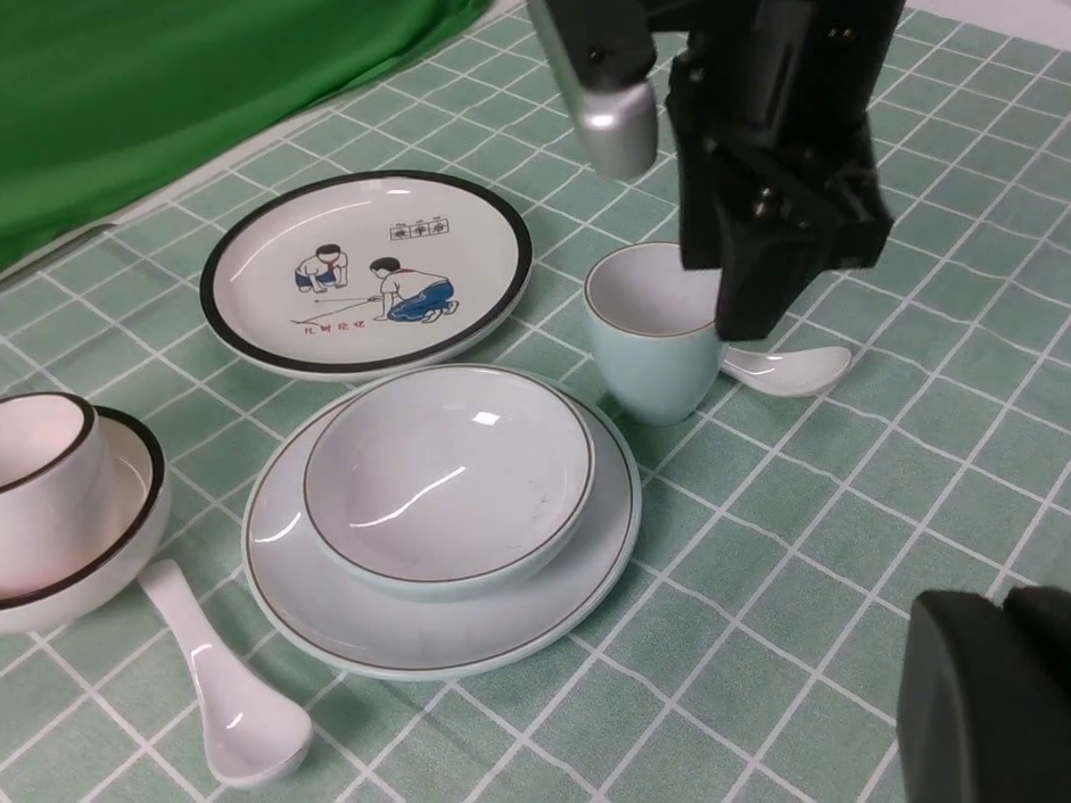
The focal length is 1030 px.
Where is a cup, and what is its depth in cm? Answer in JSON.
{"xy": [655, 340], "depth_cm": 46.4}
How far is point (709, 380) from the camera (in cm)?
50.5
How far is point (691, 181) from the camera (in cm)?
39.0
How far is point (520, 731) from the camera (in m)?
0.414
